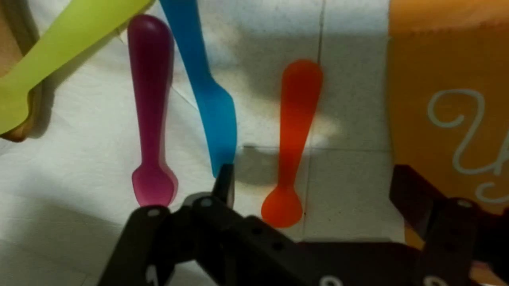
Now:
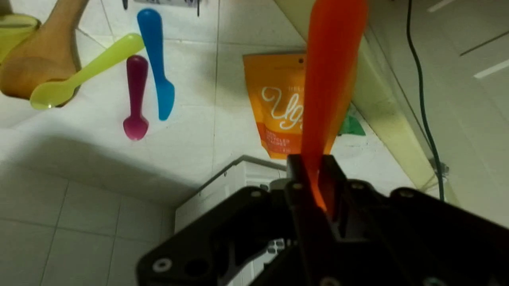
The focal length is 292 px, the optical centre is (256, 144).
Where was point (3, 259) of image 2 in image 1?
out of view
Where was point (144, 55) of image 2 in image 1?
[163, 17]
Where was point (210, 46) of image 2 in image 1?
out of view
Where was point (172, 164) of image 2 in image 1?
hidden
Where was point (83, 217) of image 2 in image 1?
out of view
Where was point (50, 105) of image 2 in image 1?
out of view
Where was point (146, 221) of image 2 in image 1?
out of view
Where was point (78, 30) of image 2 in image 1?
out of view
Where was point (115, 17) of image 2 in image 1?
out of view
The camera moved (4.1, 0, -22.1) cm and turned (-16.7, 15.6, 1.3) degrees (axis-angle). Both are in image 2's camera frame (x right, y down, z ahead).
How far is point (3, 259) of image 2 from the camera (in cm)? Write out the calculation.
Same point in image 1: out of view, so can't triangulate
Estimated depth ≈ 44.2 cm
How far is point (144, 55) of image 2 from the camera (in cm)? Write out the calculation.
Same point in image 1: (163, 17)
Lens distortion: small
With the camera's turn undone = (163, 17) rotated by (16.7, -15.6, -1.3) degrees = (24, -133)
Parallax in y = -133 - 55 = -188 px
Pixels from centre = -133 - 144 = -277 px
Depth = (focal length * move down - pixels from centre * move ahead) / parallax = (292 * 0 - (-277) * (-22.1)) / (-188) = (0 - 6121.7) / (-188) = -6121.7 / (-188) = 32.6 cm
